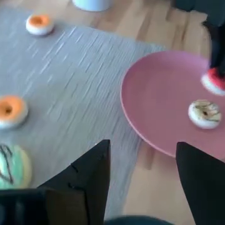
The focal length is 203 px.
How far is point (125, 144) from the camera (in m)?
0.280
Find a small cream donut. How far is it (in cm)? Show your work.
Location: (205, 114)
Endpoints: (188, 109), (221, 119)
Size in pixels = sqrt((221 - 188)^2 + (119 - 109)^2) = 34 px
True size: about 4.8 cm
Depth = focal length * true size / size in pixels = 203 * 4.8 / 34 = 28.7 cm
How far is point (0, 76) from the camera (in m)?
0.321
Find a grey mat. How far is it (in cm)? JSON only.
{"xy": [76, 69], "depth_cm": 34.6}
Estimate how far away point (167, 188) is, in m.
0.254
